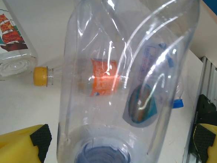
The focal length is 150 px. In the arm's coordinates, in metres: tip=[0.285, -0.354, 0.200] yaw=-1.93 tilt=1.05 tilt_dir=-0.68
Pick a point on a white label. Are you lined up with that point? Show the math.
White label: at (15, 36)
Going straight down, the gripper lands at: (68, 148)
Gap right in the image ≈ -0.106 m
Gap up in the image ≈ 0.132 m
Image right, in the arm's axes = (cos(yaw), sin(yaw)) = (cos(-1.93), sin(-1.93)) = (-0.352, -0.936)
Image up, in the arm's axes = (-sin(yaw), cos(yaw)) = (0.936, -0.352)
Move = gap right × image right + gap up × image up = -0.106 × (-0.352, -0.936) + 0.132 × (0.936, -0.352) = (0.161, 0.053) m
Target = tip + move = (0.285, -0.354) + (0.161, 0.053) = (0.446, -0.301) m
Length of the move = √(0.161² + 0.053²) = 0.169 m
Lined up (within 0.02 m)? 0.169 ≥ 0.02, so no
